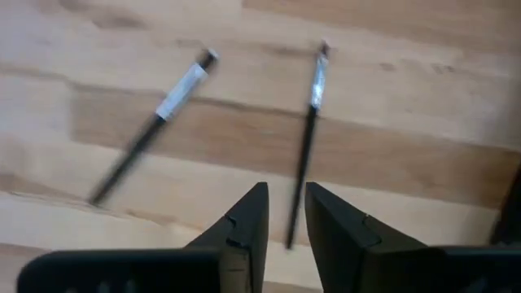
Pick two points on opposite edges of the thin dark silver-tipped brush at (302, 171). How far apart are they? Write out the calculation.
True size ≈ 14.3 cm
Edge pixels: (289, 248), (325, 43)
Size in pixels = √((325 − 289)² + (248 − 43)²) = 208 px
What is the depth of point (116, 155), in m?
0.179
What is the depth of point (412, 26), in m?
0.157
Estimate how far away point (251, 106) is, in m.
0.170
